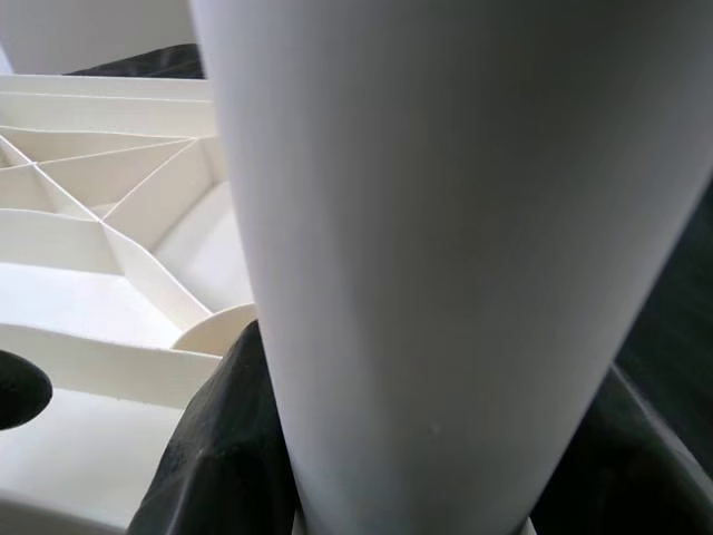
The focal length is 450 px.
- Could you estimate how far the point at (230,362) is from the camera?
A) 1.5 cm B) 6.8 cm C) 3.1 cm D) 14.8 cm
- B
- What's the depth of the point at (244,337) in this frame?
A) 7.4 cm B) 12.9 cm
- A
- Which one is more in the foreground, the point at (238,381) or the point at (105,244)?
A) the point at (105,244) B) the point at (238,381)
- B
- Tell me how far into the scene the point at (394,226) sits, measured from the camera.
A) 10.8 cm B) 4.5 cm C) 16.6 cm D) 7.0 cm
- B
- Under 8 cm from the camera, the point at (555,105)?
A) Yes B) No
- A
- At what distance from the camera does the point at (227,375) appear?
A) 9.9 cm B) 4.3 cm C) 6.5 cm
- C
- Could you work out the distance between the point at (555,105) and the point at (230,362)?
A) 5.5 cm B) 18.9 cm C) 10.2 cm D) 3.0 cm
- A
